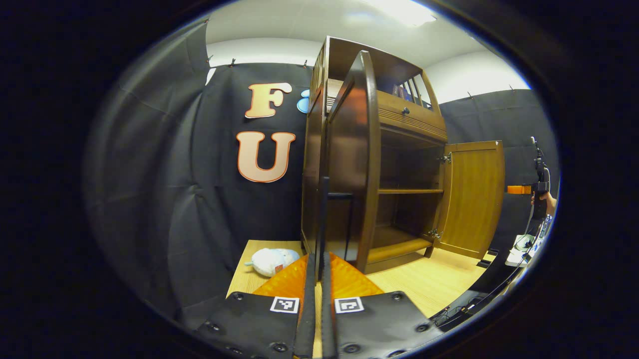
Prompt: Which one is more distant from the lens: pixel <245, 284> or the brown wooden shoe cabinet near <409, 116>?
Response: the brown wooden shoe cabinet near <409, 116>

